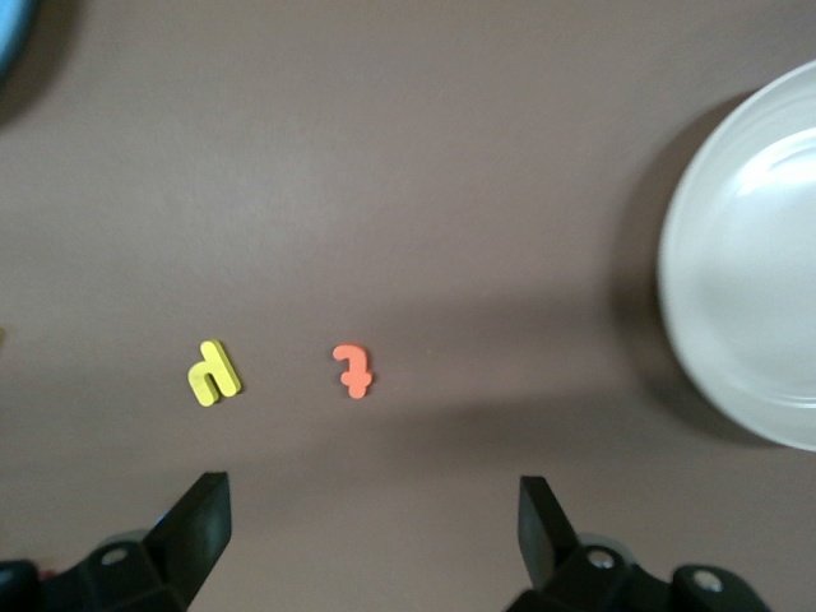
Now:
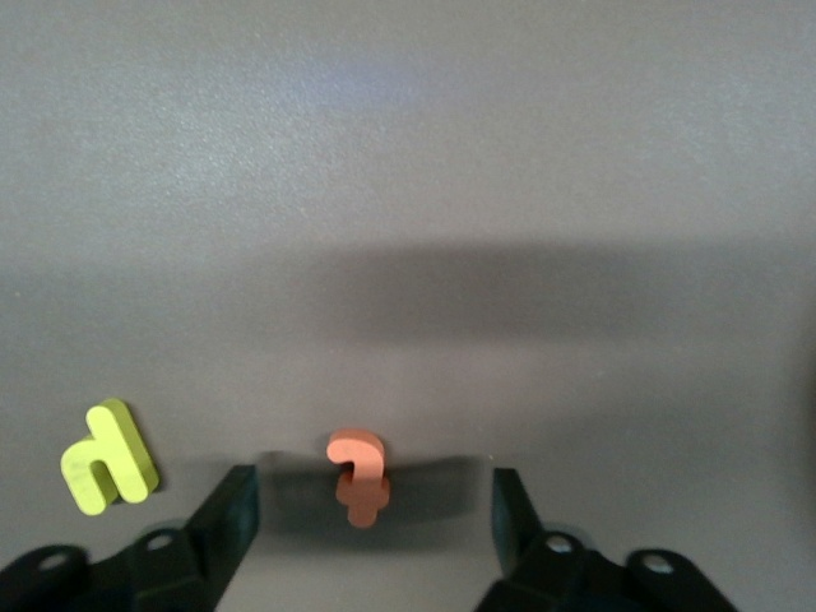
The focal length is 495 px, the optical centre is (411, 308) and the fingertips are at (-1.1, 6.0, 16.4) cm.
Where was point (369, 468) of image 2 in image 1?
[358, 361]
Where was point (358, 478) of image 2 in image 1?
[352, 368]
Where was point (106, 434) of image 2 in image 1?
[212, 358]
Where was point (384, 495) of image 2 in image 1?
[368, 377]
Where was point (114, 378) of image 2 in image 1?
[213, 328]
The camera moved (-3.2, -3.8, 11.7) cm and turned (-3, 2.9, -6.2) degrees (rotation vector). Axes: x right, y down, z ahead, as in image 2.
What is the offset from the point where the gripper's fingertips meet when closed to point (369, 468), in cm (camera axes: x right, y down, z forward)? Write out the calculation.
Same point in image 1: (358, 361)
Lens distortion: small
Without the rotation = (358, 361) rotated by (3, -2.9, 6.2) degrees = (329, 328)
Parallax in y = 328 - 468 = -140 px
Pixels from centre = 328 - 308 = 20 px
Depth = (focal length × move down - pixels from centre × move ahead) / parallax = (495 × (-3.8) - 20 × 11.7) / (-140) = (-1881 - 234) / (-140) = -2115 / (-140) = 15.1 cm
Right of the camera = (x - centre x) × depth / focal length = (369 - 411) × 15.1 / 495 = -1.3 cm
Down from the camera = (y - centre y) × depth / focal length = (468 - 308) × 15.1 / 495 = 4.9 cm
From the fingertips = (right, down, depth) - fingertips = (-1.3, 4.9, 15.1) - (-1.1, 6.0, 16.4) = (-0.2, -1.1, -1.3) cm
Would the fingertips close on that exact spot? maybe
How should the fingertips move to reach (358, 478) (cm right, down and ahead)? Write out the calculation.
Same point in image 1: (352, 368)
Lens distortion: small
Without the rotation = (352, 368) rotated by (3, -2.9, 6.2) degrees = (322, 334)
Parallax in y = 334 - 478 = -144 px
Pixels from centre = 334 - 308 = 26 px
Depth = (focal length × move down - pixels from centre × move ahead) / parallax = (495 × (-3.8) - 26 × 11.7) / (-144) = (-1881 - 304.2) / (-144) = -2185.2 / (-144) = 15.2 cm
Right of the camera = (x - centre x) × depth / focal length = (358 - 411) × 15.2 / 495 = -1.6 cm
Down from the camera = (y - centre y) × depth / focal length = (478 - 308) × 15.2 / 495 = 5.2 cm
From the fingertips = (right, down, depth) - fingertips = (-1.6, 5.2, 15.2) - (-1.1, 6.0, 16.4) = (-0.5, -0.8, -1.2) cm
Would the fingertips close on that exact spot? yes
